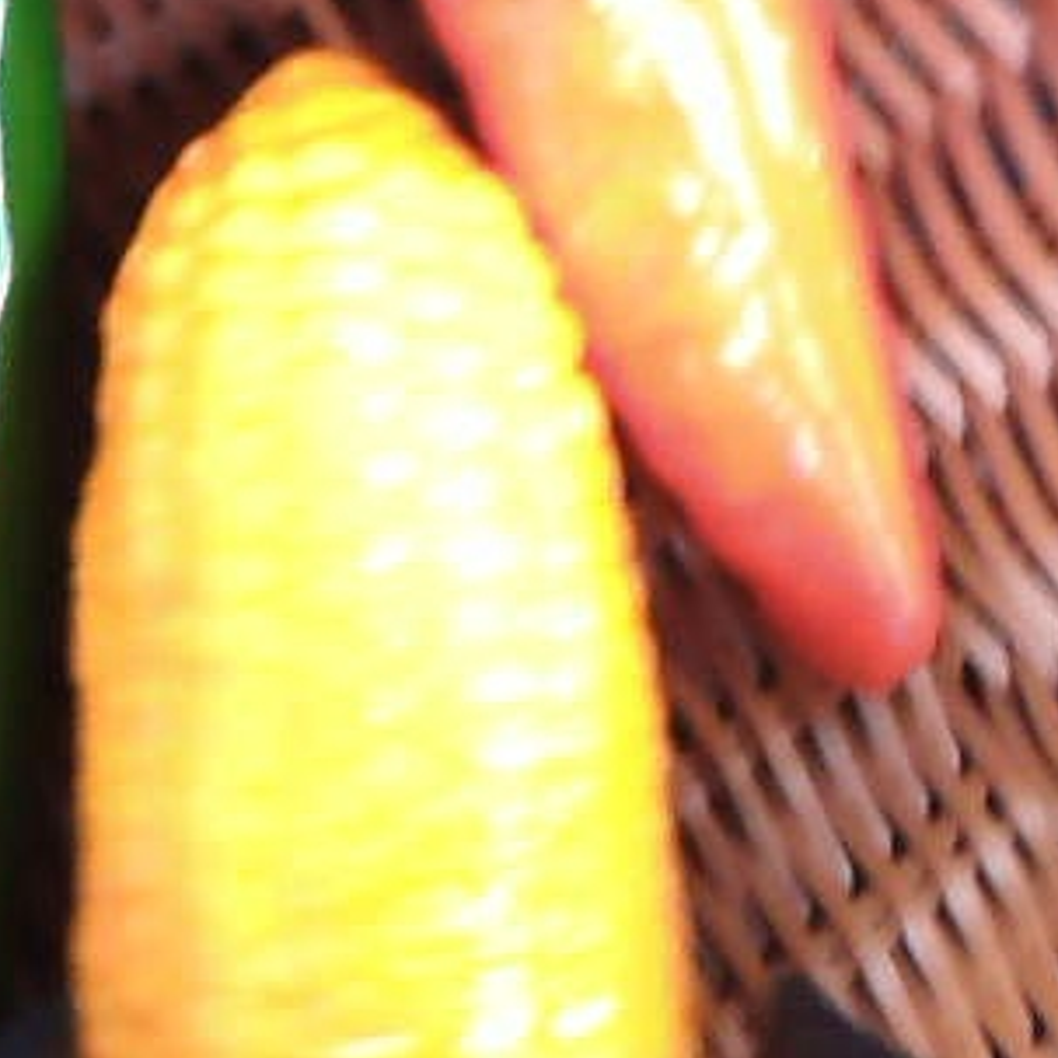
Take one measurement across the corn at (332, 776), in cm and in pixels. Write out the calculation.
Actual size ~ 4.3 cm
Edge pixels: (79, 791), (668, 757)
Size in pixels = sqrt((668 - 79)**2 + (791 - 757)**2) = 590 px
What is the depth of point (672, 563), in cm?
15.4
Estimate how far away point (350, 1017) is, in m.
0.102
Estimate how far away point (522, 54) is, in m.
0.122
